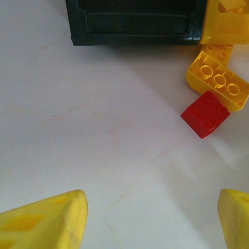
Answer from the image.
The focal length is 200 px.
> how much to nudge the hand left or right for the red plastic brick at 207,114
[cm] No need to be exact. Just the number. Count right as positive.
5
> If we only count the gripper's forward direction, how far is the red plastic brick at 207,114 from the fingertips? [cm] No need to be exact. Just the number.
10
